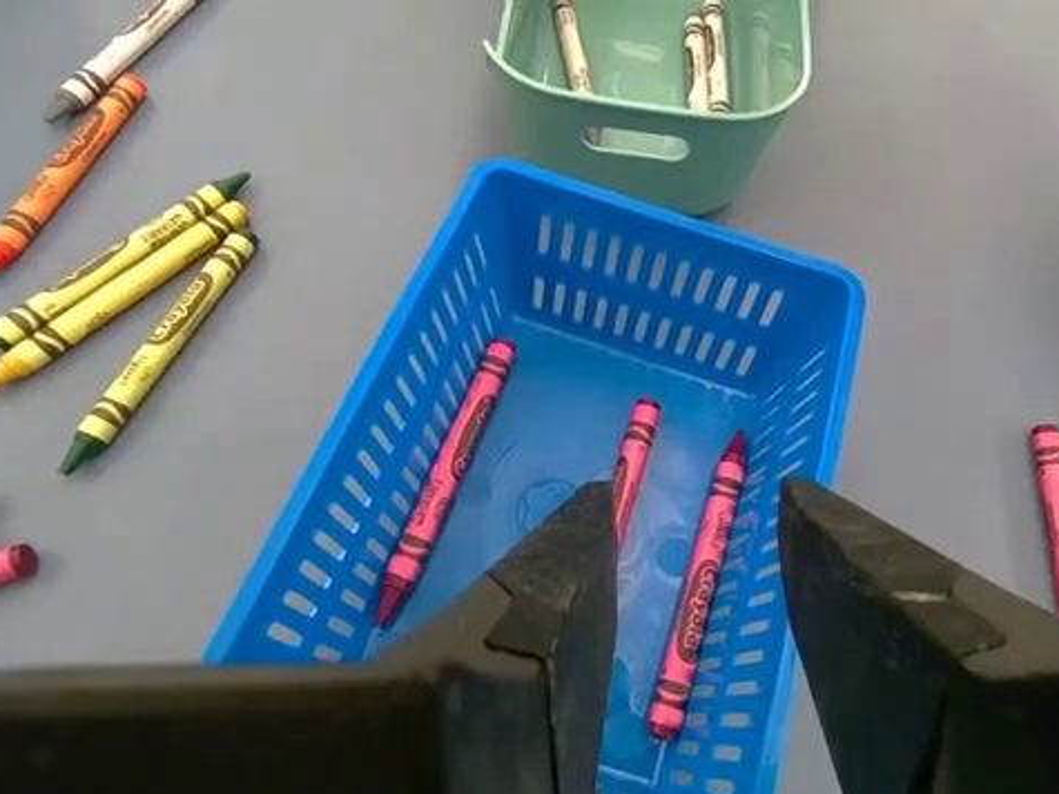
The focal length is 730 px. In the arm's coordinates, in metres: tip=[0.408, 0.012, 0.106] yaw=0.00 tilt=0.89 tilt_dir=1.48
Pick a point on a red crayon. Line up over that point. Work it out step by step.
Red crayon: at (7, 567)
Spot straight below the gripper: (622, 656)
Offset right in the image: about -0.160 m
Offset up in the image: about 0.015 m
Image right, in the arm's axes = (cos(yaw), sin(yaw)) = (cos(0.00), sin(0.00)) = (1.000, 0.000)
Image up, in the arm's axes = (-sin(yaw), cos(yaw)) = (0.000, 1.000)
Move = offset right * image right + offset up * image up = -0.160 * (1.000, 0.000) + 0.015 * (0.000, 1.000) = (-0.160, 0.015) m
Goal = tip + move = (0.408, 0.012) + (-0.160, 0.015) = (0.248, 0.027) m
Distance to move = sqrt((-0.160)^2 + 0.015^2) = 0.161 m
Lined up already (within 0.02 m)? 0.161 >= 0.02, so no
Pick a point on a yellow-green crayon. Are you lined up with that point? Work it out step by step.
Yellow-green crayon: at (141, 279)
Spot straight below the gripper: (622, 656)
Offset right in the image: about -0.154 m
Offset up in the image: about 0.106 m
Image right, in the arm's axes = (cos(yaw), sin(yaw)) = (cos(0.00), sin(0.00)) = (1.000, 0.000)
Image up, in the arm's axes = (-sin(yaw), cos(yaw)) = (0.000, 1.000)
Move = offset right * image right + offset up * image up = -0.154 * (1.000, 0.000) + 0.106 * (0.000, 1.000) = (-0.154, 0.106) m
Goal = tip + move = (0.408, 0.012) + (-0.154, 0.106) = (0.254, 0.118) m
Distance to move = sqrt((-0.154)^2 + 0.106^2) = 0.187 m
Lined up (within 0.02 m)? 0.187 >= 0.02, so no
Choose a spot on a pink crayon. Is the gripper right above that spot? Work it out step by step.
Pink crayon: at (487, 382)
Spot straight below the gripper: (622, 656)
Offset right in the image: about -0.043 m
Offset up in the image: about 0.076 m
Image right, in the arm's axes = (cos(yaw), sin(yaw)) = (cos(0.00), sin(0.00)) = (1.000, 0.000)
Image up, in the arm's axes = (-sin(yaw), cos(yaw)) = (0.000, 1.000)
Move = offset right * image right + offset up * image up = -0.043 * (1.000, 0.000) + 0.076 * (0.000, 1.000) = (-0.043, 0.076) m
Goal = tip + move = (0.408, 0.012) + (-0.043, 0.076) = (0.365, 0.088) m
Distance to move = sqrt((-0.043)^2 + 0.076^2) = 0.087 m
Lined up (within 0.02 m)? 0.087 >= 0.02, so no
